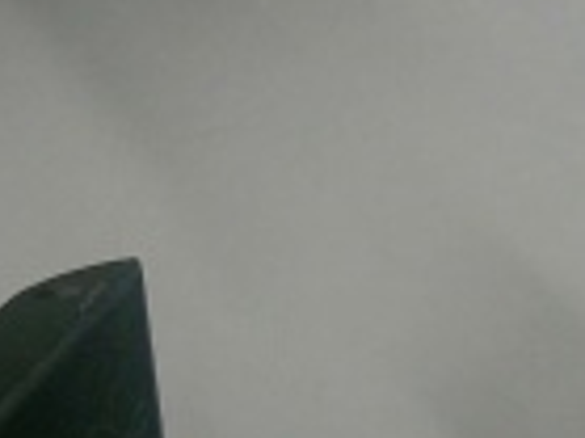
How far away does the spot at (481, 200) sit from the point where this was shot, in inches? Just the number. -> 6.1
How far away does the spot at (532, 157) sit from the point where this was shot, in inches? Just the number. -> 6.1
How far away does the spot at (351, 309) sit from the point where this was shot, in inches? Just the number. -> 6.2
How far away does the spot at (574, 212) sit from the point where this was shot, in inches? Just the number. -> 5.7
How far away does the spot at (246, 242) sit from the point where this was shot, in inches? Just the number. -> 6.9
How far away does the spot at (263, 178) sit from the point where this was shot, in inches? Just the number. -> 7.2
